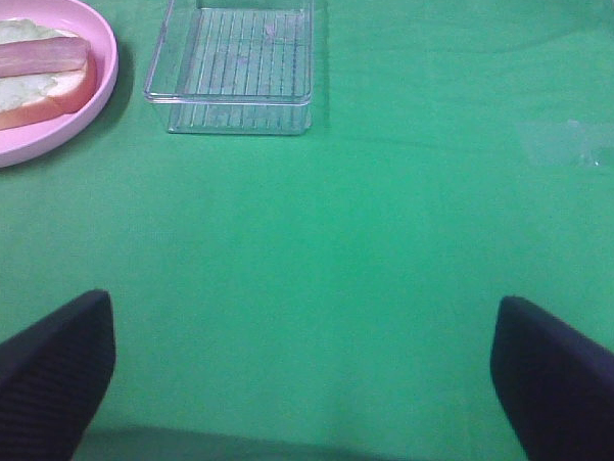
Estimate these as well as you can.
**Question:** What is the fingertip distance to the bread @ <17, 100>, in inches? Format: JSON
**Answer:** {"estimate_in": 15.5}

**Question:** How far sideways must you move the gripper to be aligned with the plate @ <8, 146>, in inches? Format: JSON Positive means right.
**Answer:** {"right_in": -9.2}

